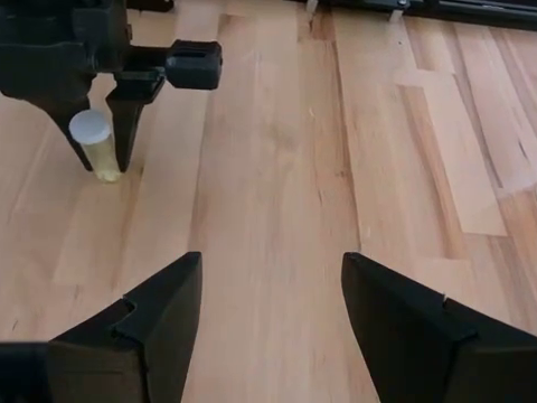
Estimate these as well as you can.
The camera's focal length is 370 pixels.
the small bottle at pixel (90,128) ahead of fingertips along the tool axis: 6.5 inches
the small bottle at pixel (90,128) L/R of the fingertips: left
